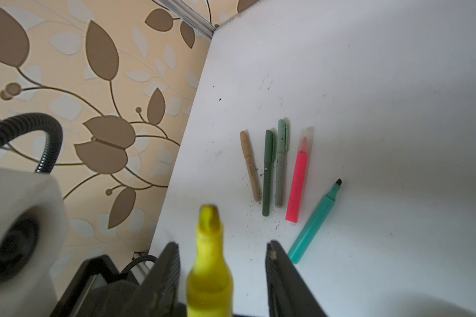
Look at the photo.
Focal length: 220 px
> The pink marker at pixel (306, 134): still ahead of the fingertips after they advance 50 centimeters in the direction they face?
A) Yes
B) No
B
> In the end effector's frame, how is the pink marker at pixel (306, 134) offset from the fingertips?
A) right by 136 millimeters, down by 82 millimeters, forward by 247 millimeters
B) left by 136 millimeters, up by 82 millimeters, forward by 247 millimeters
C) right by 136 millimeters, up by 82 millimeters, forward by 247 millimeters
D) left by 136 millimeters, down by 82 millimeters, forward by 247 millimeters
A
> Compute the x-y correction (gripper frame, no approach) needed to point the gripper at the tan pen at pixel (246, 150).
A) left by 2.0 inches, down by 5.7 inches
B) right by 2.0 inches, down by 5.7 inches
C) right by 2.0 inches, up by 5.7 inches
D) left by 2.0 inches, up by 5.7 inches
B
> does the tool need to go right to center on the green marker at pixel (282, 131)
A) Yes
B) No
A
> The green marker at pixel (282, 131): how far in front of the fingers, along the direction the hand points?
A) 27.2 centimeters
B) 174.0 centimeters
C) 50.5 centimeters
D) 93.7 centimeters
A
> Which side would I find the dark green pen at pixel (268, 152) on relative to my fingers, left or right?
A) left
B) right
B
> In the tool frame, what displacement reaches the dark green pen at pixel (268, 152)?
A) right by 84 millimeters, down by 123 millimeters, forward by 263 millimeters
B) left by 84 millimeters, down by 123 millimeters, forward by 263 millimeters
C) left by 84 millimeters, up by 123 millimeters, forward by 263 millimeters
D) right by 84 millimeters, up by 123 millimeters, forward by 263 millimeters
A
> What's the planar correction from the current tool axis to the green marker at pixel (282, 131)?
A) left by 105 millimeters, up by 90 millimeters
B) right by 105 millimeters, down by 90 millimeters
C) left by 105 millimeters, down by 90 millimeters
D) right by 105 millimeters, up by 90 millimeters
B
